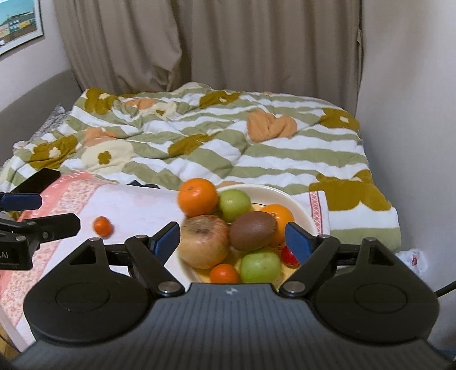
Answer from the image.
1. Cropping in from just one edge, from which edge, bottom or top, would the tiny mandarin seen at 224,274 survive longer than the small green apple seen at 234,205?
top
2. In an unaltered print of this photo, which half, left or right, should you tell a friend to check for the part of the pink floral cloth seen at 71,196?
left
